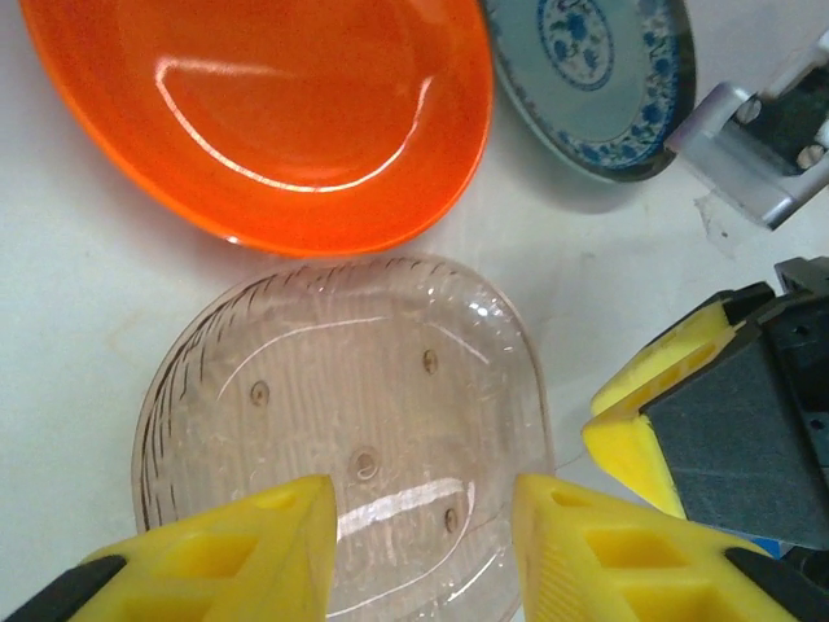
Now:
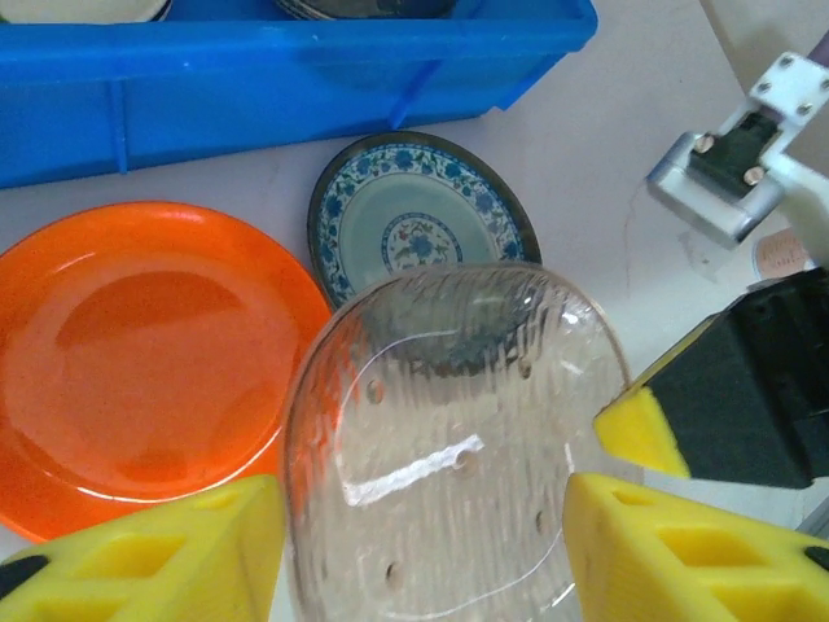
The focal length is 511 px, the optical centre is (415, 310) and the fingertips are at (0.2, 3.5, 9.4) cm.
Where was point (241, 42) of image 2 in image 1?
out of view
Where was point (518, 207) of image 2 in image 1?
[684, 18]
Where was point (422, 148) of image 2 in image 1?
out of view
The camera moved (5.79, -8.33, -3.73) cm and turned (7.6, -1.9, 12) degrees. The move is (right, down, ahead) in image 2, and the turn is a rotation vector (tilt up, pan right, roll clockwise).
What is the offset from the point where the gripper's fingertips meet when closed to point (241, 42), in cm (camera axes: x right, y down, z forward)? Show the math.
In image 1: out of view, so can't triangulate
Estimated depth ≈ 18.0 cm
Right of the camera ≈ -6.2 cm
Down from the camera ≈ -9.6 cm
From the fingertips = (right, down, depth) − fingertips = (-6.2, -9.6, 18.0) − (0.2, 3.5, 9.4) = (-6.4, -13.1, 8.6) cm
Would closing now pinch that exact spot? no
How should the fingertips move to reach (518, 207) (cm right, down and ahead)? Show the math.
In image 1: (684, 18)
Lens distortion: small
With the camera's turn undone = (684, 18) rotated by (-7.6, 1.9, -12) degrees = (630, 51)
Parallax in y = 51 − 207 = -156 px
Pixels from centre = 51 − 310 = -259 px
Depth = (focal length × move down − pixels from centre × move ahead) / parallax = (511 × (-8.33) − (-259) × (-3.73)) / (-156) = (-4256.63 − 966.07) / (-156) = -5222.7 / (-156) = 33.5 cm
Right of the camera = (x − centre x) × depth / focal length = (518 − 415) × 33.5 / 511 = 6.8 cm
Down from the camera = (y − centre y) × depth / focal length = (207 − 310) × 33.5 / 511 = -6.8 cm
From the fingertips = (right, down, depth) − fingertips = (6.8, -6.8, 33.5) − (0.2, 3.5, 9.4) = (6.6, -10.3, 24.1) cm
Would closing now pinch that exact spot? no
